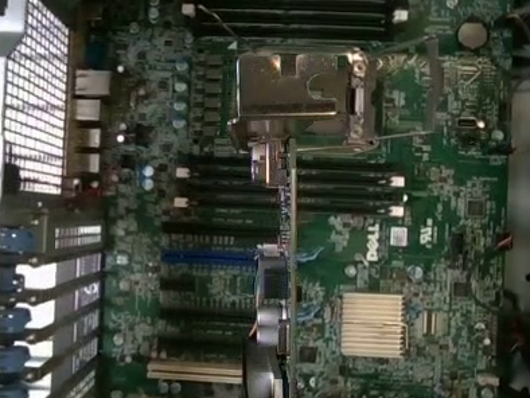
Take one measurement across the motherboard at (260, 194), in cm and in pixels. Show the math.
True size ≈ 28.6 cm
Edge pixels: (104, 196), (504, 193)
Apparent size = √((504 − 104)² + (196 − 193)²) = 400 px
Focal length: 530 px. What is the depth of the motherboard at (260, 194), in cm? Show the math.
Distance from the camera = focal length × true size ÷ apparent size = 530 × 28.6 ÷ 400 = 37.9 cm
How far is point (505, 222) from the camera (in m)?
0.370
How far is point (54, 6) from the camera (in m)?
0.303
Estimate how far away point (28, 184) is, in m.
0.272
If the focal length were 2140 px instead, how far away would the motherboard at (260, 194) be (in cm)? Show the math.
Distance from the camera = focal length × true size ÷ apparent size = 2140 × 28.6 ÷ 400 = 153.0 cm
